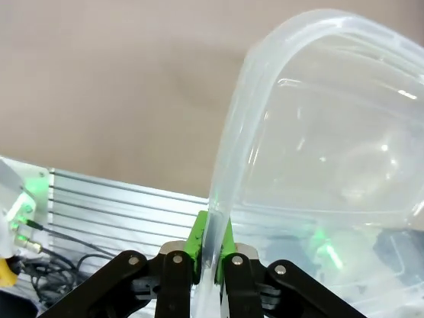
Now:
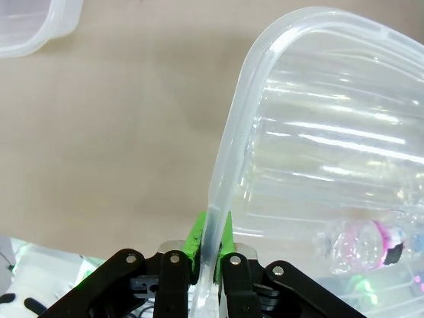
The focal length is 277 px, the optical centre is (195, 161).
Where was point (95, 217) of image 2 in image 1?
[30, 109]
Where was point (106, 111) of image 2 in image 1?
[54, 0]
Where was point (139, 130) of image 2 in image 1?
[81, 15]
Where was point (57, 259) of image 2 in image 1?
out of view
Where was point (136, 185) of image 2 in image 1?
[71, 71]
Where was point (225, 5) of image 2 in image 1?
out of view
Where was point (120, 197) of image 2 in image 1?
[55, 84]
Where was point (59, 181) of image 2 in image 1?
[2, 71]
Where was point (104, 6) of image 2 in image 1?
out of view
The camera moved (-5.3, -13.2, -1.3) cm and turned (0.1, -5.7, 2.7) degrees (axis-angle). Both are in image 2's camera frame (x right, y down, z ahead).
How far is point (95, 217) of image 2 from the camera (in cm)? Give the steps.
Match in image 1: (30, 109)
Lens distortion: too large to triangulate
Depth by eye ≈ 34.3 cm
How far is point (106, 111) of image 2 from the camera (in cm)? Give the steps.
Match in image 1: (54, 0)
Lens distortion: too large to triangulate
Depth by eye ≈ 29.5 cm
